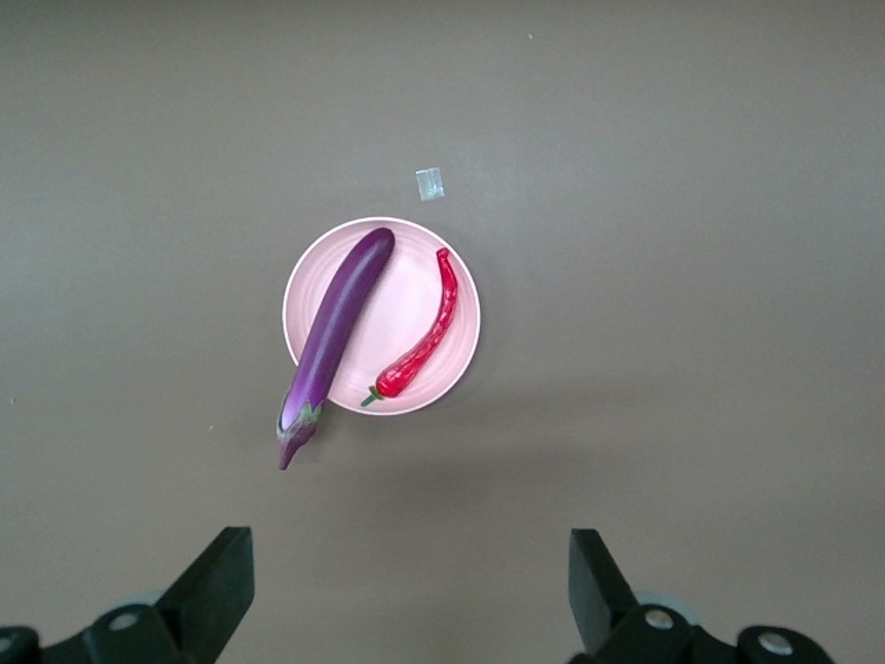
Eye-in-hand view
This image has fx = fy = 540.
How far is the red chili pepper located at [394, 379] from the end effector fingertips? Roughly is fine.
38 centimetres.
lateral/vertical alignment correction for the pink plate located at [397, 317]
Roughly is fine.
Left 4 centimetres, up 5 centimetres.
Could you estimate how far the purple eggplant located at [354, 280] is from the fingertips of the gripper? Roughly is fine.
38 centimetres.
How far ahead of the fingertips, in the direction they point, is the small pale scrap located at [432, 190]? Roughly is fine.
40 centimetres.
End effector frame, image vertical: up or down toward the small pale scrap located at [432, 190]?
Up.
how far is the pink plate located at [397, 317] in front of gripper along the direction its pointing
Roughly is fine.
39 centimetres.
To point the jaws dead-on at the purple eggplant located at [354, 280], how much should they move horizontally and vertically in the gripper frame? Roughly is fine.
Left 8 centimetres, up 9 centimetres.
